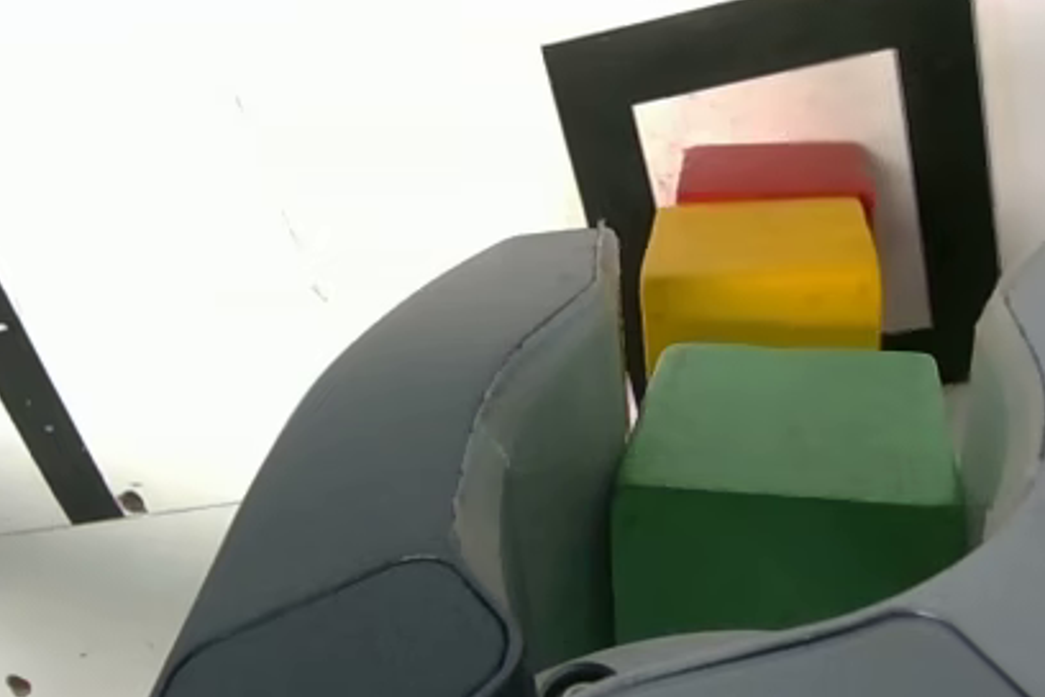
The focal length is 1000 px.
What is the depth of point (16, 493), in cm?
31.4
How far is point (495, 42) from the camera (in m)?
0.237
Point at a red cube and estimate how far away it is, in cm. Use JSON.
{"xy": [746, 170], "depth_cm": 22.6}
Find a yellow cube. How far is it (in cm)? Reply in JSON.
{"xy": [782, 272], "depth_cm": 17.1}
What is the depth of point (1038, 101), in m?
0.227
